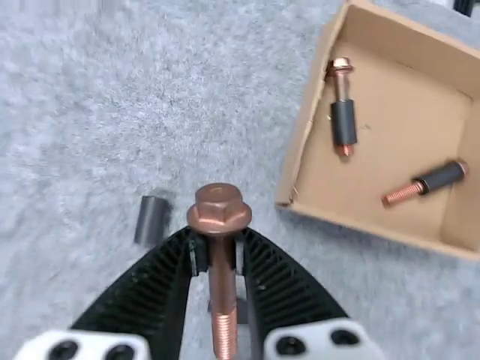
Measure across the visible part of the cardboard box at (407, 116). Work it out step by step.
True size ~ 14.8 cm
Edge pixels: (375, 234), (432, 30)
Size in the image = sqrt((432 - 375)**2 + (234 - 30)**2) = 212 px
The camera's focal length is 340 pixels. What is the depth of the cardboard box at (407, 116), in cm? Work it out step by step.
Distance = focal length * true size / size in the image = 340 * 14.8 / 212 = 23.7 cm
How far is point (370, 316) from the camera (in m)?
0.262
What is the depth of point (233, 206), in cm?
12.0
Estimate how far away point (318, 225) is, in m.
0.260
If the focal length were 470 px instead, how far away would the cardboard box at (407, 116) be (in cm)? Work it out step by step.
Distance = focal length * true size / size in the image = 470 * 14.8 / 212 = 32.8 cm
